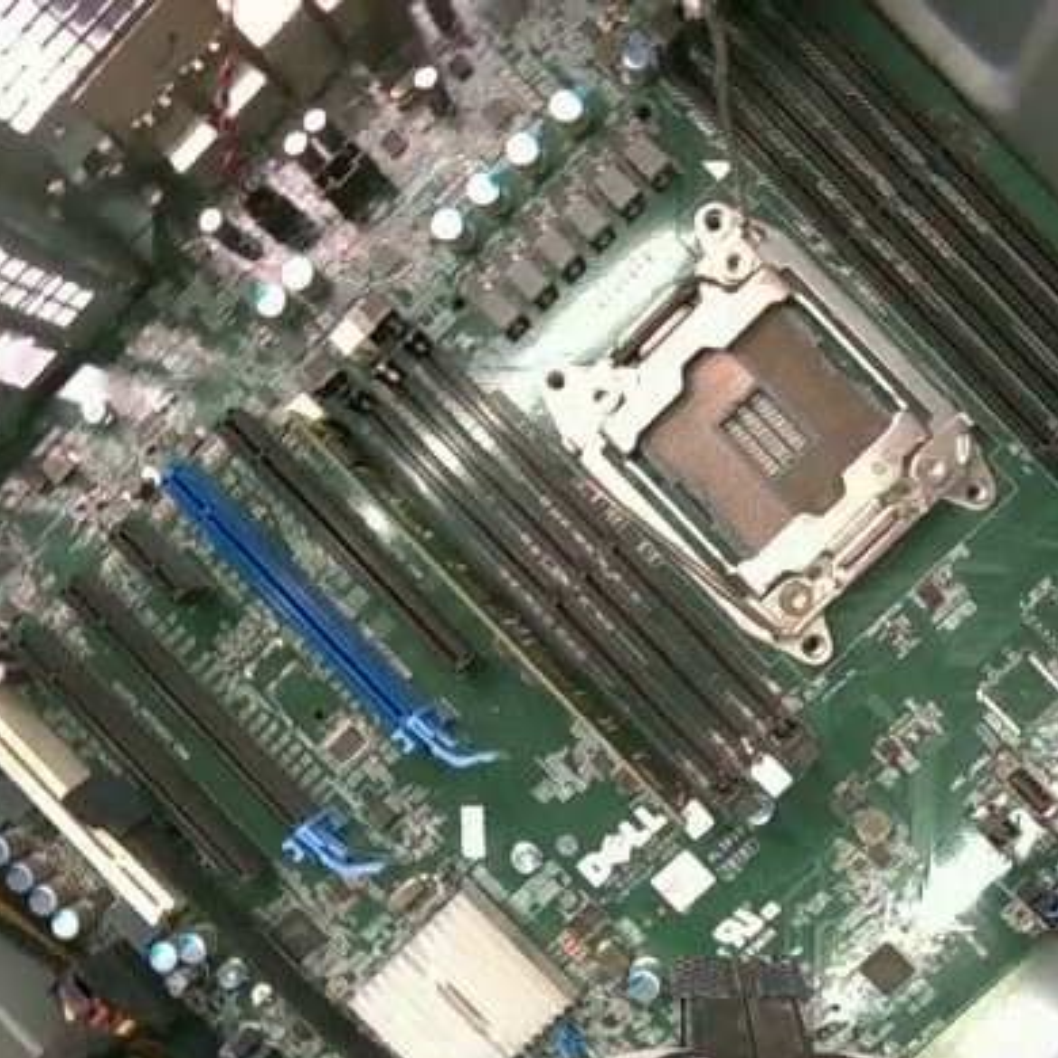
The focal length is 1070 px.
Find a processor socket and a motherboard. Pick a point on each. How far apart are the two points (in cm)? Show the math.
Processor socket: pixel (766, 432), depth ~ 27.2 cm
Motherboard: pixel (579, 557), depth ~ 27.4 cm
Gap in the image plane ~ 5.7 cm
Depth gap = 27.4 - 27.2 = 0.2 cm
Distance = sqrt(gap in the image plane**2 + depth gap**2) = sqrt(5.7**2 + 0.2**2) = 5.7 cm
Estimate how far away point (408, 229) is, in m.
0.276
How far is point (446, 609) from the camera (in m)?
0.283
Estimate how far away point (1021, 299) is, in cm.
26.1
